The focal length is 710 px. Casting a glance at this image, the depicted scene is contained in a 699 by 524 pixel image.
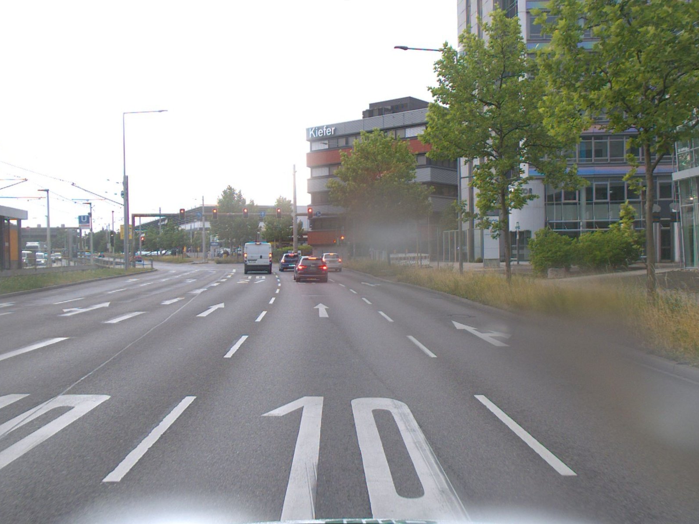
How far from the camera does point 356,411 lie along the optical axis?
728 cm

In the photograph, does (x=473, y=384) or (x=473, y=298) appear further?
(x=473, y=298)

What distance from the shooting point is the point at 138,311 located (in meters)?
19.5

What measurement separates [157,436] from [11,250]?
97.2 ft

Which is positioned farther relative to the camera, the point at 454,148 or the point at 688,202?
the point at 688,202

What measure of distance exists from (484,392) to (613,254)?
1196 inches

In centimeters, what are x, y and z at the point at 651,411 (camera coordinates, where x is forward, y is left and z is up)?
(741, -315, -149)

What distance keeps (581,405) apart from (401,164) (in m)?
42.8

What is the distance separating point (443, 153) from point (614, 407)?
60.2 ft

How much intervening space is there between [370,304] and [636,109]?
1183cm

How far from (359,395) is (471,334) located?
6.82m

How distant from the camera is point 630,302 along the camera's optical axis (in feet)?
44.3

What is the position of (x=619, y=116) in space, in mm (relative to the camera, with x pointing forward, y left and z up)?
(13570, -5177, 2664)

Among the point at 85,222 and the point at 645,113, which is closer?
the point at 645,113

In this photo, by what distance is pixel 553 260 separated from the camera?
36710mm

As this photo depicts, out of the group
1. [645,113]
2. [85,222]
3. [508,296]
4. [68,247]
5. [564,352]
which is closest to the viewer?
[564,352]

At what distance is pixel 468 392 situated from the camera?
8.41 meters

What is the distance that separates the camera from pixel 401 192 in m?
49.0

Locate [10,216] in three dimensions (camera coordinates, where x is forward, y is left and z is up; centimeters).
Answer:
(3171, 1530, 194)

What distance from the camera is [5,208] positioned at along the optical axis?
3107cm

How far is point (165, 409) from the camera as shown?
285 inches

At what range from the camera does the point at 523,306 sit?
18544 mm

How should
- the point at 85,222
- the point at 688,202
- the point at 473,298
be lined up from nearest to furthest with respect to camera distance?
the point at 473,298 < the point at 688,202 < the point at 85,222
